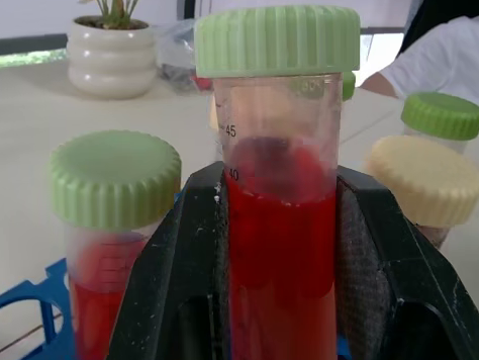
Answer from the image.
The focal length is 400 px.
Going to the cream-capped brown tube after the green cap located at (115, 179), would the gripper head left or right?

right

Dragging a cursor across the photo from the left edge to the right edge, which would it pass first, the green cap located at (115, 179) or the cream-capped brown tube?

the green cap

